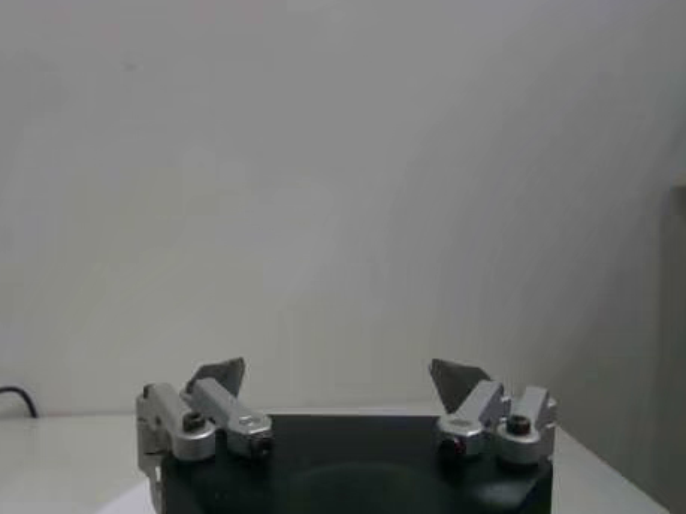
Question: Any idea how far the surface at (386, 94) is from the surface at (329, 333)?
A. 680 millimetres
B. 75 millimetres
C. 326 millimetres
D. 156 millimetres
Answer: C.

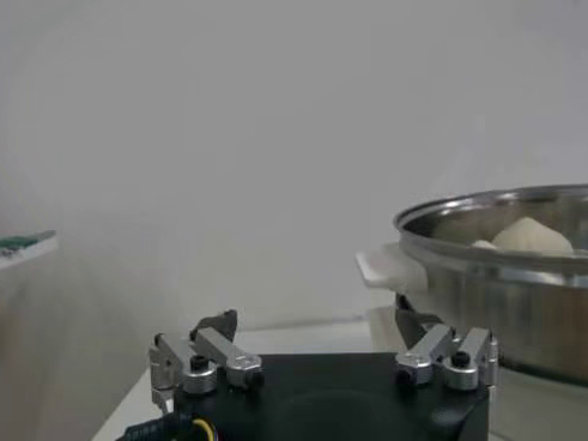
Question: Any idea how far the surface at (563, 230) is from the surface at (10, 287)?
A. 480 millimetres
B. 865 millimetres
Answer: B.

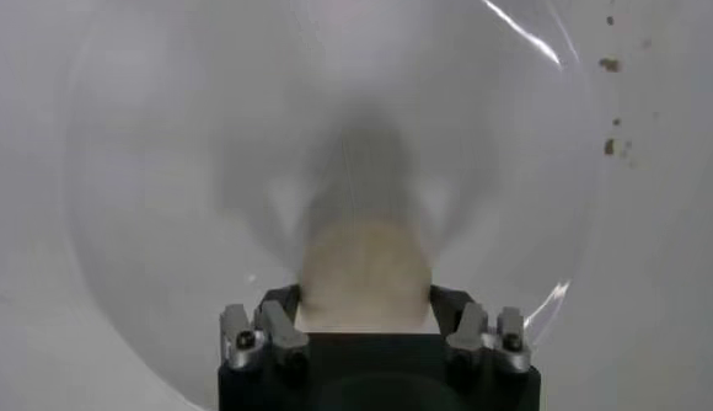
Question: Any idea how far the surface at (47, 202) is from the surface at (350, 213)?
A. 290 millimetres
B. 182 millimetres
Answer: B.

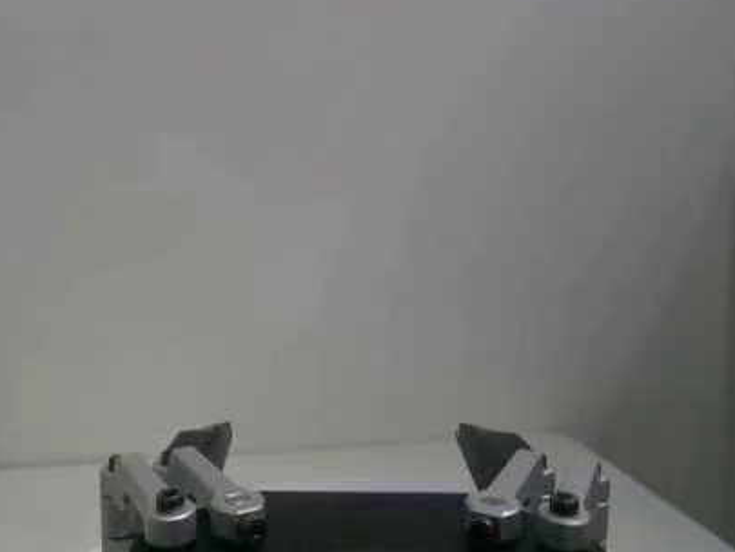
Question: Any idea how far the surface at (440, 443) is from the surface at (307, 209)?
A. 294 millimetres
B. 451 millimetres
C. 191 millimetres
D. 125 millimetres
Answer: A.

